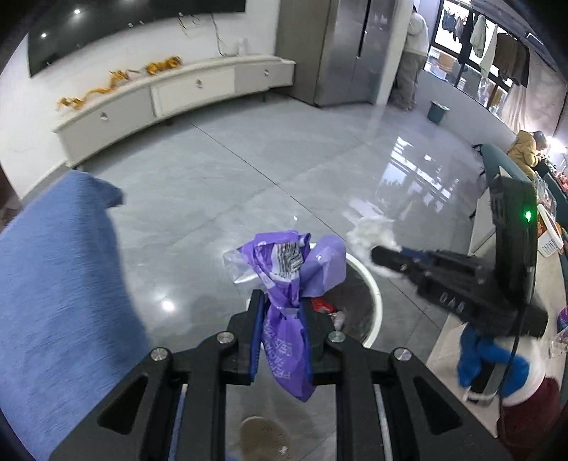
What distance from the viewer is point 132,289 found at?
590 millimetres

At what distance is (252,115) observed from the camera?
136.6 cm

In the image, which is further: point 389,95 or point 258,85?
point 389,95

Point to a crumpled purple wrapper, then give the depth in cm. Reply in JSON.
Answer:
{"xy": [291, 270], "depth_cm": 12.2}

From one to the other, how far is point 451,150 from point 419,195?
140.3 centimetres

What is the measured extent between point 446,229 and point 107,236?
1.28 metres

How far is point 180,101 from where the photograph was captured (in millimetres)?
1078

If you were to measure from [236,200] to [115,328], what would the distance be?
0.76 meters

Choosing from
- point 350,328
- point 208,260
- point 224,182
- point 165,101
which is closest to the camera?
point 350,328

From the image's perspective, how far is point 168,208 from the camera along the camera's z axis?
0.80m

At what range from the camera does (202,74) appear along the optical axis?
40.51 inches

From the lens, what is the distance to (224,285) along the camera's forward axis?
2.111ft

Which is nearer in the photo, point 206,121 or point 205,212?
point 205,212

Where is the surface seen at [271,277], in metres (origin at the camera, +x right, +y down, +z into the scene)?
(-0.005, 0.021, 0.119)

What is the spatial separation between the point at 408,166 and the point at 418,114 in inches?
77.85

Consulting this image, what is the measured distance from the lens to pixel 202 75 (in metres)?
1.03

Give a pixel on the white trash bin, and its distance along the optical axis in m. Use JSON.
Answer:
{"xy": [373, 287], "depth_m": 0.390}

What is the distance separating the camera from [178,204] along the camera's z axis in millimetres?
818

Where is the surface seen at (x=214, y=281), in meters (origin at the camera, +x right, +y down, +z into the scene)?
(-0.206, 0.130, 0.647)
